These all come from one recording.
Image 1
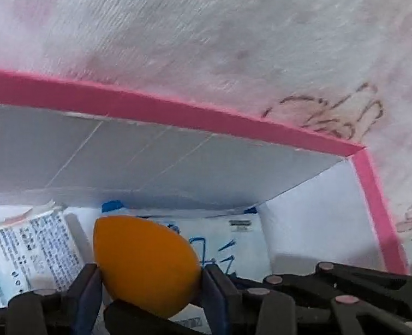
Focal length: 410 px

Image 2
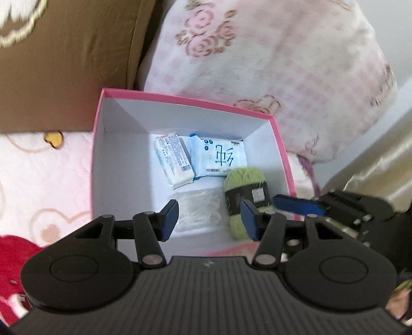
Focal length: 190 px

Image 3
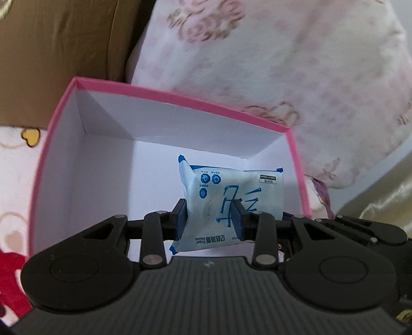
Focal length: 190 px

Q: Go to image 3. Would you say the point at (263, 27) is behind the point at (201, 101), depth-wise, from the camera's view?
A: No.
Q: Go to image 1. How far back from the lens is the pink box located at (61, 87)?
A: ~11.7 centimetres.
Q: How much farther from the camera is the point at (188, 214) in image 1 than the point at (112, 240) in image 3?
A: 17.2 centimetres.
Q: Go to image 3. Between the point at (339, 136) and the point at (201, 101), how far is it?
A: ~28.4 centimetres.
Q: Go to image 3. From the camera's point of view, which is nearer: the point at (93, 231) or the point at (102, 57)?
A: The point at (93, 231).
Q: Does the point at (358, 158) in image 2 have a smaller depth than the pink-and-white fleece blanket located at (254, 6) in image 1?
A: No.
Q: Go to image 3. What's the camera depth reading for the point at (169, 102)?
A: ~21.7 centimetres.
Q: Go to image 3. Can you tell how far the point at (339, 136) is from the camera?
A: ~31.3 centimetres.
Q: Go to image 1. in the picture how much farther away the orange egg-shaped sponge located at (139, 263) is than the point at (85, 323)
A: ~4.2 centimetres.
